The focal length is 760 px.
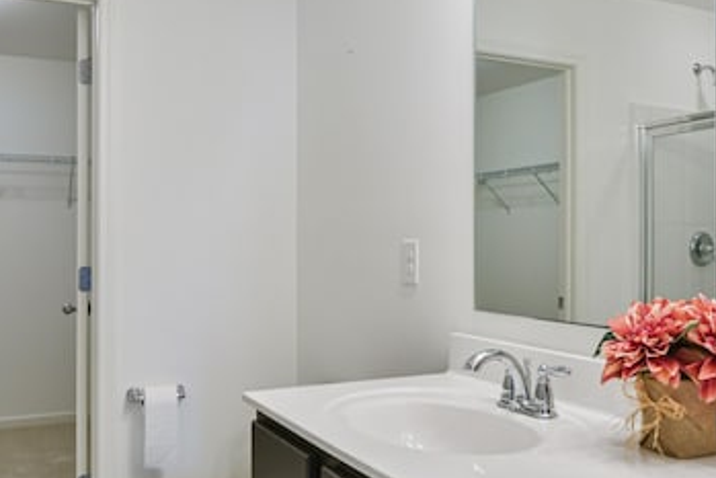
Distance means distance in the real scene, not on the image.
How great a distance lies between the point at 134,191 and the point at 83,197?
214 millimetres

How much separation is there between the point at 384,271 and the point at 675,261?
105 cm

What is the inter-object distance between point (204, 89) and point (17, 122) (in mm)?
2577

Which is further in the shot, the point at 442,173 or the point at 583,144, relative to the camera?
the point at 442,173

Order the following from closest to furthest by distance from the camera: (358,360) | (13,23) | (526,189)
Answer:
(526,189)
(358,360)
(13,23)

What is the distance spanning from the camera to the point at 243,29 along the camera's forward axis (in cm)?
282

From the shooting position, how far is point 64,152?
490cm

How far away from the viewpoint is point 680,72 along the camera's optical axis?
4.47 feet

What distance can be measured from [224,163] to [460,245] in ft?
3.82

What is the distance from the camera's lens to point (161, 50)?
2.68 meters

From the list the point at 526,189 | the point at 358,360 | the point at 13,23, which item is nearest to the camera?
the point at 526,189

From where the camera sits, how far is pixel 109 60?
2.60 metres

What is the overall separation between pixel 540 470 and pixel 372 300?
1.30 meters

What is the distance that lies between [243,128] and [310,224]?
44 centimetres

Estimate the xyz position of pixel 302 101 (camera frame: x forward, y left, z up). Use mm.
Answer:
(2859, 207, 515)

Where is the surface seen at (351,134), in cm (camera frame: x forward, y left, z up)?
(249, 2, 34)

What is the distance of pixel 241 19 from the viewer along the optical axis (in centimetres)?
282

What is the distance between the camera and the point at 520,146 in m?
1.77

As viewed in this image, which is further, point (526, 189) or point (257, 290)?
point (257, 290)

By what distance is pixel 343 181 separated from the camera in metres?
2.54

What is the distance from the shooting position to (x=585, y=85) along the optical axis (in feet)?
5.26

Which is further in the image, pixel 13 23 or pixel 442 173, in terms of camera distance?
pixel 13 23

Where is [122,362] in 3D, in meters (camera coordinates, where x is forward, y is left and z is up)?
(2.59, 0.80, -0.42)
